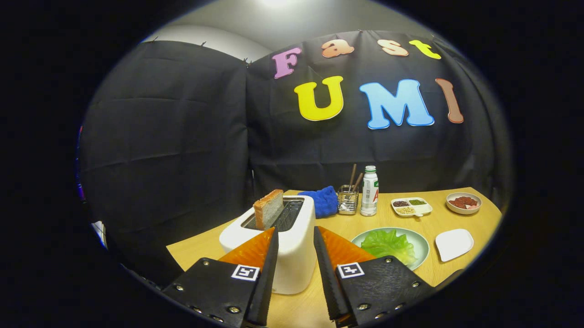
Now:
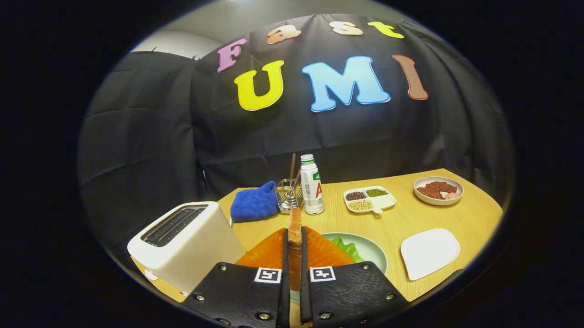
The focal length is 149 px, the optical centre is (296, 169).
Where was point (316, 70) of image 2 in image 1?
[373, 90]
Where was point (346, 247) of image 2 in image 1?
[399, 237]
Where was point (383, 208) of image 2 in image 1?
[423, 213]
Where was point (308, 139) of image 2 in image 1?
[363, 152]
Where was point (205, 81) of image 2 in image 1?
[261, 85]
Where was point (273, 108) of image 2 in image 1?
[333, 121]
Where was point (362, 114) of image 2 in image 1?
[411, 134]
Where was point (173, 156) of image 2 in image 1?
[226, 153]
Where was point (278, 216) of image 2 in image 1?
[336, 215]
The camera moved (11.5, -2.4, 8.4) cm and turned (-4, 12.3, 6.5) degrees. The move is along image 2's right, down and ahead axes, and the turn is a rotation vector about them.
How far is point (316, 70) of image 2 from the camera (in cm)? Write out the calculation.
Match in image 1: (373, 90)
Lens distortion: too large to triangulate
Estimated depth: about 54.4 cm
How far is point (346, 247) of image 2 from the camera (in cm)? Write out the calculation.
Match in image 1: (399, 237)
Lens distortion: too large to triangulate
Estimated depth: about 24.6 cm
